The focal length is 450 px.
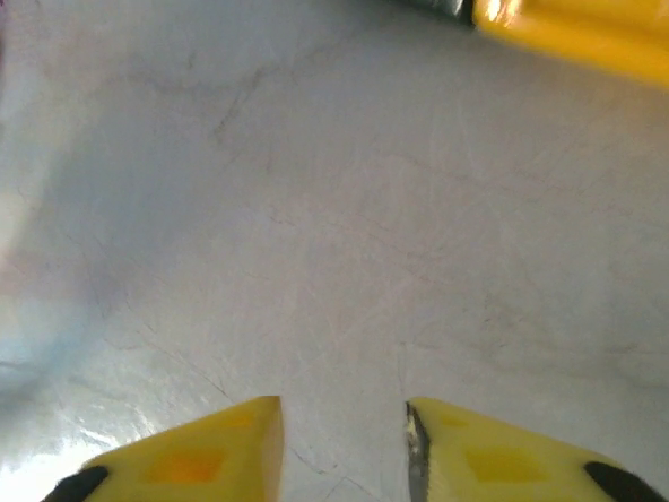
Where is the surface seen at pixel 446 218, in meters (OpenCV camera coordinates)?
(0.038, -0.011, 0.152)

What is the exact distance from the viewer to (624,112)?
126mm

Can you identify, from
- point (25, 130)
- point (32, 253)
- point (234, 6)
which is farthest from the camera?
point (25, 130)

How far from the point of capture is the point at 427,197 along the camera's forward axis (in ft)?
0.516

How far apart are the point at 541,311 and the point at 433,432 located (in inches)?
2.90

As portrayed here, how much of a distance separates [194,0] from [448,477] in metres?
0.292

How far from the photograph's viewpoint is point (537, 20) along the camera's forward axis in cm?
11.1

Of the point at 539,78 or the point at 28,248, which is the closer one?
the point at 539,78

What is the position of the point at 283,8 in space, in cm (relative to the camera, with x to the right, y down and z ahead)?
(-2.5, -12.0, 21.9)

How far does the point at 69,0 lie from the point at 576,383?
0.466m

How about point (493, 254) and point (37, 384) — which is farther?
point (37, 384)

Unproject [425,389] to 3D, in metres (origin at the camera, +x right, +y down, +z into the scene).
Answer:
(0.030, 0.046, 0.146)

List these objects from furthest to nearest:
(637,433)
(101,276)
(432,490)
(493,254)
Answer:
(101,276)
(493,254)
(637,433)
(432,490)

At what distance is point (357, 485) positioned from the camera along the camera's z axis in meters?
0.154

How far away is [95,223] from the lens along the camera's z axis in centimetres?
29.0

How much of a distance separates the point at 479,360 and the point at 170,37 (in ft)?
0.859

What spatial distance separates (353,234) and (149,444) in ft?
0.377

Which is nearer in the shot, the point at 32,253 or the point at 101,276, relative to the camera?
the point at 101,276

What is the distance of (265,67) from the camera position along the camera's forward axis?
21.9cm

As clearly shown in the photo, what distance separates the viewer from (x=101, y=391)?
0.255 meters

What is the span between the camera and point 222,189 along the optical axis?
0.222 m

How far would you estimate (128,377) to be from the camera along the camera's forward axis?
0.794ft

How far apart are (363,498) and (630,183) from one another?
13.0cm
